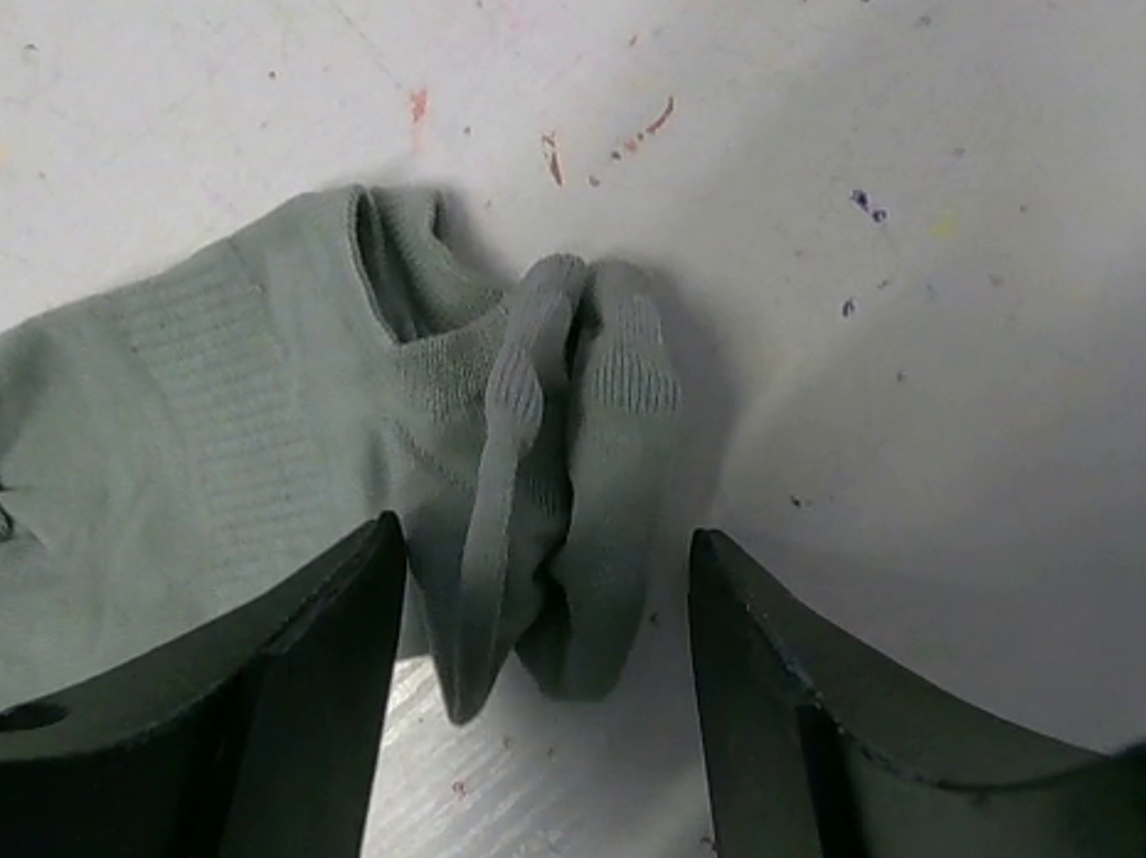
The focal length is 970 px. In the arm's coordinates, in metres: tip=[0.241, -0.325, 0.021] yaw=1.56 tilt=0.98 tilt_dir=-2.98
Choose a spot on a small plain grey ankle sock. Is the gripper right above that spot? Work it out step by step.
Small plain grey ankle sock: pixel (622, 440)
Going straight down, the gripper lands at: (544, 547)
Gap right in the image ≈ 0.014 m
Gap up in the image ≈ 0.015 m
Image right, in the arm's axes = (cos(yaw), sin(yaw)) = (cos(1.56), sin(1.56)) = (0.011, 1.000)
Image up, in the arm's axes = (-sin(yaw), cos(yaw)) = (-1.000, 0.011)
Move = gap right × image right + gap up × image up = 0.014 × (0.011, 1.000) + 0.015 × (-1.000, 0.011) = (-0.015, 0.014) m
New position = tip + move = (0.241, -0.325) + (-0.015, 0.014) = (0.226, -0.311) m
Distance to move = √((-0.015)² + 0.014²) = 0.021 m
Lined up (within 0.02 m)? 0.021 ≥ 0.02, so no
